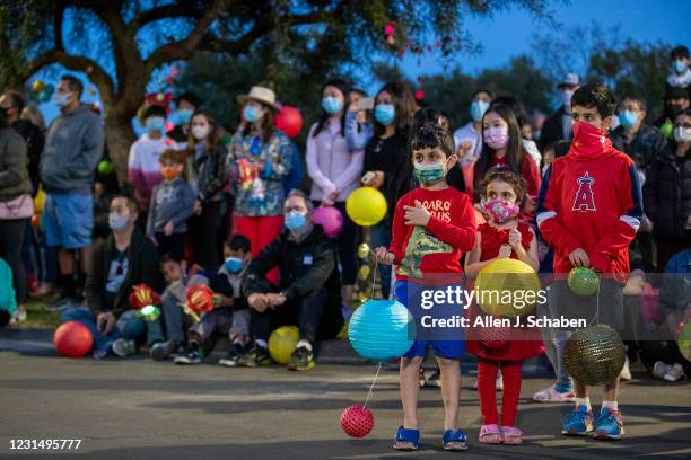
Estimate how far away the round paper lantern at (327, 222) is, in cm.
1008.6
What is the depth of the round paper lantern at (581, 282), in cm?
643.8
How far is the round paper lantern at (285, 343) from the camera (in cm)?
975.0
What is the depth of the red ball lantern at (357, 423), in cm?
618.4
